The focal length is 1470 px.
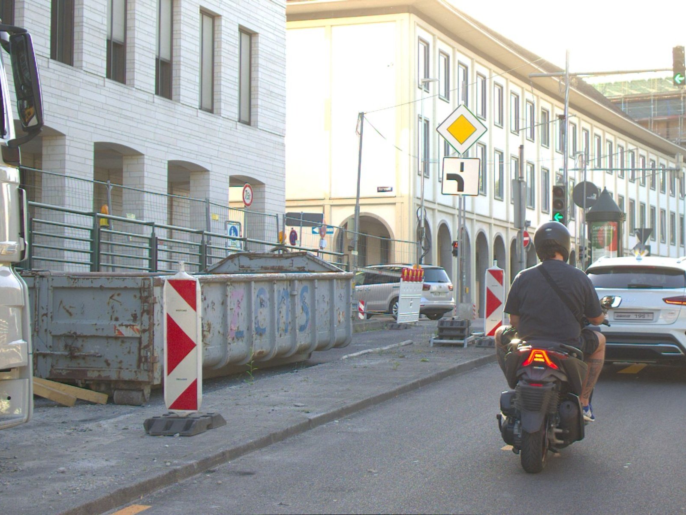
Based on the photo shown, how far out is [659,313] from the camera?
54.1 feet

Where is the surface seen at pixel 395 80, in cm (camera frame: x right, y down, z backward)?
(192, -642, -5370)

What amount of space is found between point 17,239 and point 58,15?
2128 cm

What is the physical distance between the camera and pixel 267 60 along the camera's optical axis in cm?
4035

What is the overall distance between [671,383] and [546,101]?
54019 millimetres

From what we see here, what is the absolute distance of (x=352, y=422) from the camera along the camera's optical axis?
1283 cm

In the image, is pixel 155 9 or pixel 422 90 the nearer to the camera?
pixel 155 9

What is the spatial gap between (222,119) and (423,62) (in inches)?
691

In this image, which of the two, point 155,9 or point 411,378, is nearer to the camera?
point 411,378

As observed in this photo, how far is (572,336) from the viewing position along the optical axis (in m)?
10.0

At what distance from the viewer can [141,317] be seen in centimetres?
1465

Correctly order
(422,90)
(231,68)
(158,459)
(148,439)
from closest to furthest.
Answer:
1. (158,459)
2. (148,439)
3. (231,68)
4. (422,90)

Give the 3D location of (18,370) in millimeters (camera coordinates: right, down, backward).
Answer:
(-2025, 699, -9177)

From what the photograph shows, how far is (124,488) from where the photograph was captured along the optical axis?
868cm

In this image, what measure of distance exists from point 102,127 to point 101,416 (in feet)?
59.9

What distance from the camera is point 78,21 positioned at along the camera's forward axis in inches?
1230

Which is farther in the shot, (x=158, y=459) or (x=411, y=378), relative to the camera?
(x=411, y=378)

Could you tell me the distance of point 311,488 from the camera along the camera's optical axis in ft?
30.5

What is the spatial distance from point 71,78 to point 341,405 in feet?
60.0

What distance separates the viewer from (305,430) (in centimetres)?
1190

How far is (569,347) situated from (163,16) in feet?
84.2

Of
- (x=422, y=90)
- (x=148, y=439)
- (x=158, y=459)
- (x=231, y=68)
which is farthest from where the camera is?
(x=422, y=90)

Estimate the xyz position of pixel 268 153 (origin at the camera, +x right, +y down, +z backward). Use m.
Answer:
(-2.03, -2.80, -39.92)
